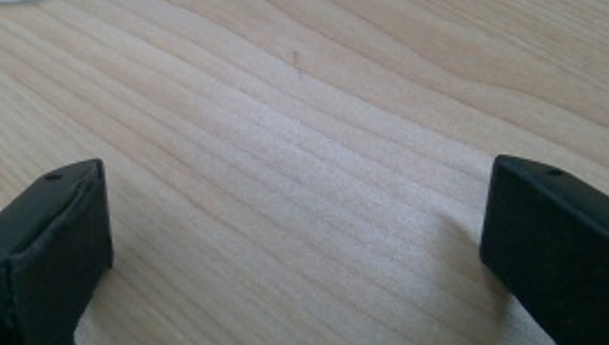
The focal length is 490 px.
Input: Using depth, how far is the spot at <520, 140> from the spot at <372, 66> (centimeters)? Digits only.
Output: 4
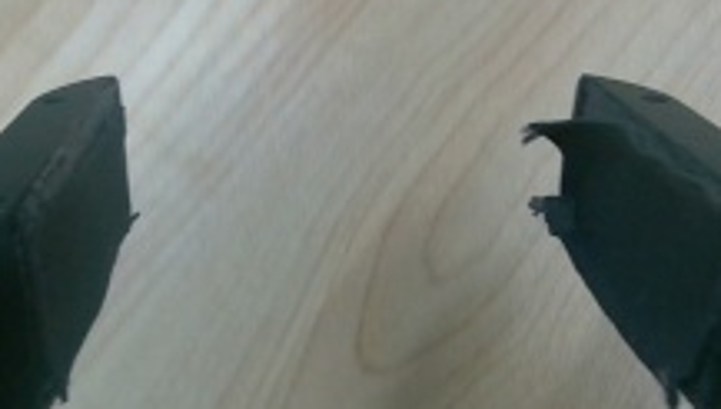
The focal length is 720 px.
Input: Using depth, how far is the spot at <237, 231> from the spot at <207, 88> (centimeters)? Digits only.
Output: 3
